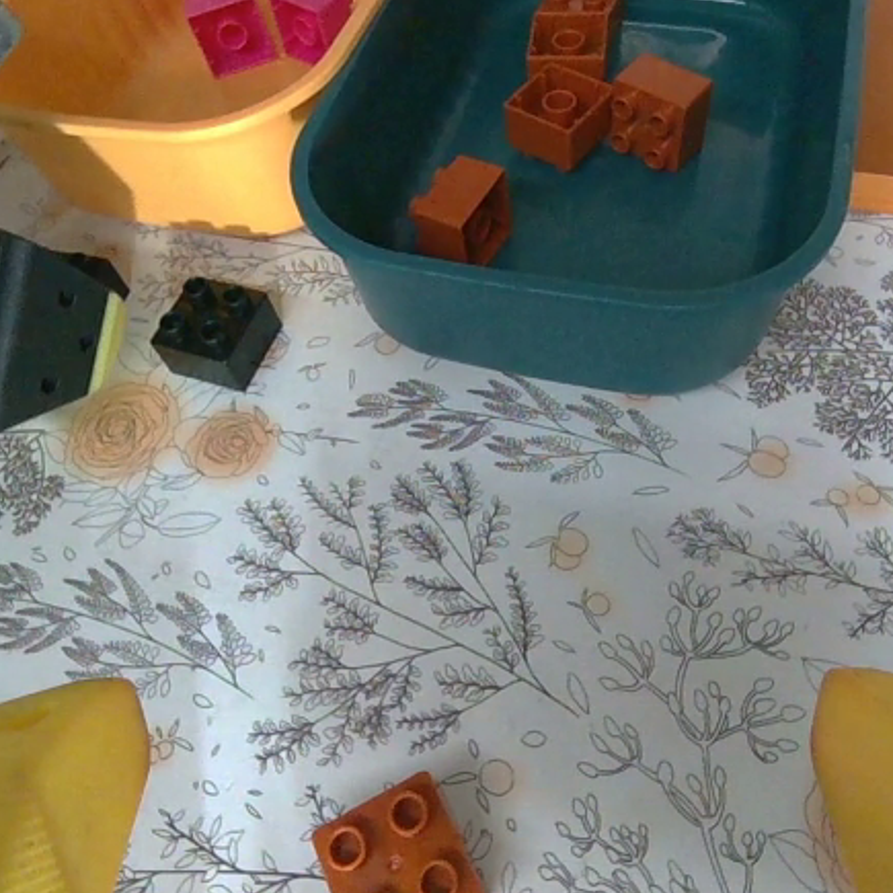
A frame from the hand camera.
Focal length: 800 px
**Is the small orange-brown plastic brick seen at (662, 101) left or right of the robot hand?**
Right, no doubt.

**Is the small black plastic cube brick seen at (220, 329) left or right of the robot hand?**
Left, no doubt.

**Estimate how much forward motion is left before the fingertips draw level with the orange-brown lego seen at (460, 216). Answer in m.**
The orange-brown lego seen at (460, 216) is 0.203 m ahead.

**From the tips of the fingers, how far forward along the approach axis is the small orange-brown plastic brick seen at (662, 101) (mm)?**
Around 242 mm forward.

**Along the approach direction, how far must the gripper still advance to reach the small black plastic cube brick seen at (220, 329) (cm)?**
19.0 cm more.

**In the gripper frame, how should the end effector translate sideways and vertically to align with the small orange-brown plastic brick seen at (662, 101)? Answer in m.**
The alignment correction needed for the small orange-brown plastic brick seen at (662, 101) in the gripper's frame is 0.071 m right and 0.050 m up.

